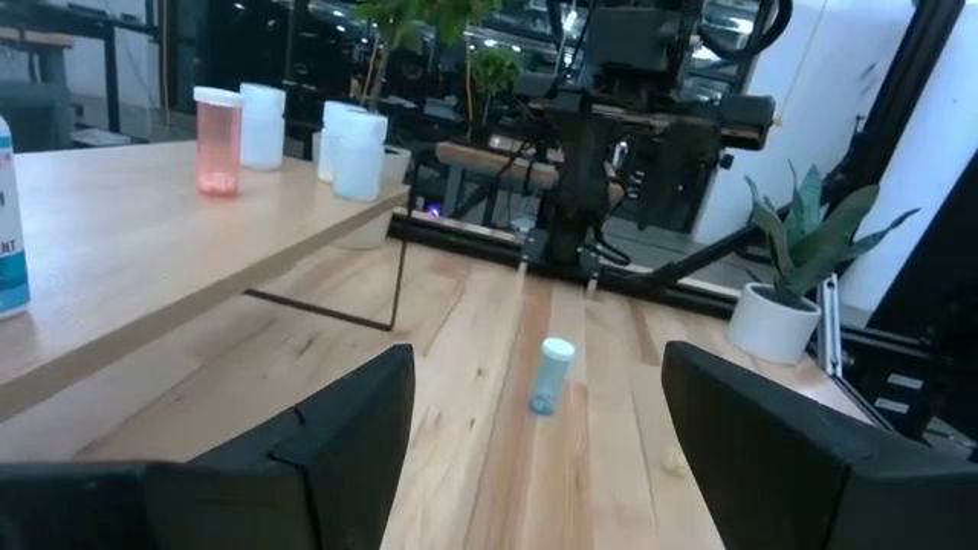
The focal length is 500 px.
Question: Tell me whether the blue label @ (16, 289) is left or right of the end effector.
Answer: left

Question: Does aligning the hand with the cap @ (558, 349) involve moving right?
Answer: Yes

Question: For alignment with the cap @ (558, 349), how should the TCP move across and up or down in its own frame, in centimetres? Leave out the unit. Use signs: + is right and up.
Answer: (4.2, -13.6)

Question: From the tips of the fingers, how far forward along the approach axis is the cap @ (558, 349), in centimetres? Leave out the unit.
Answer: 26.5

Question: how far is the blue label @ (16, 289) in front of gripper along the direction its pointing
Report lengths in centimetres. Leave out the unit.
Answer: 4.1

